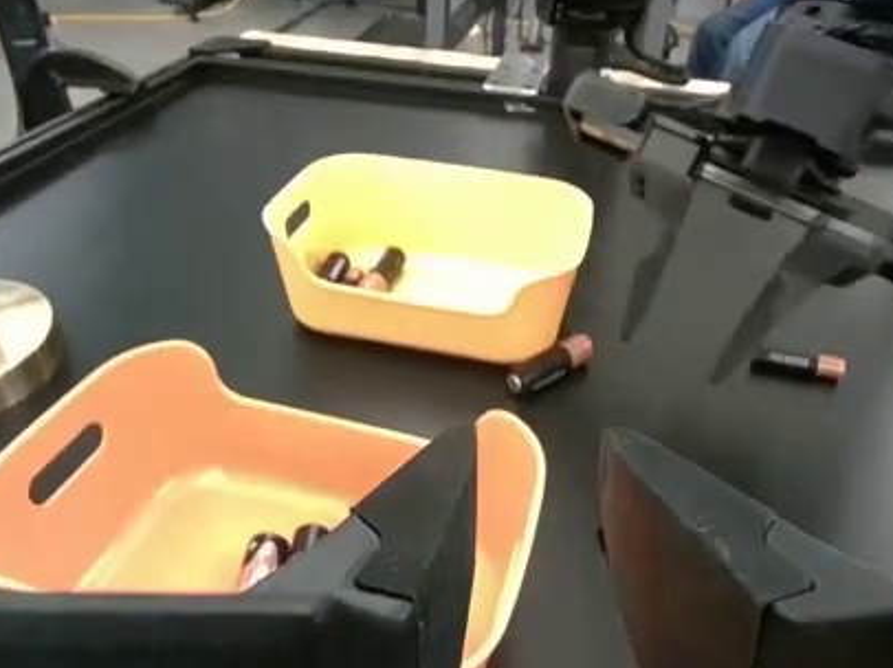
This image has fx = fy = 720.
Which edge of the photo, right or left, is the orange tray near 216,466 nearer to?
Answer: left
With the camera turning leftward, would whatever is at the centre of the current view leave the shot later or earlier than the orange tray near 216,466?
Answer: earlier
